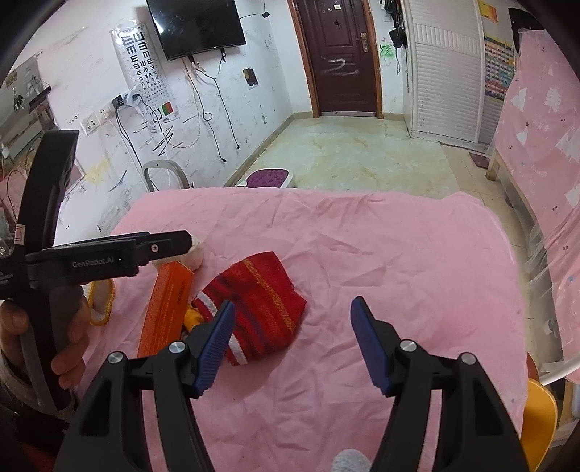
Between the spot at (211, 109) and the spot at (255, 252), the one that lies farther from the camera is the spot at (211, 109).
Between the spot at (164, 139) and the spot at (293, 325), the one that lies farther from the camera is the spot at (164, 139).
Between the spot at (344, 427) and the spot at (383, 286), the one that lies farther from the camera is the spot at (383, 286).
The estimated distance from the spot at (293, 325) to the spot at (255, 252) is 0.089 m.
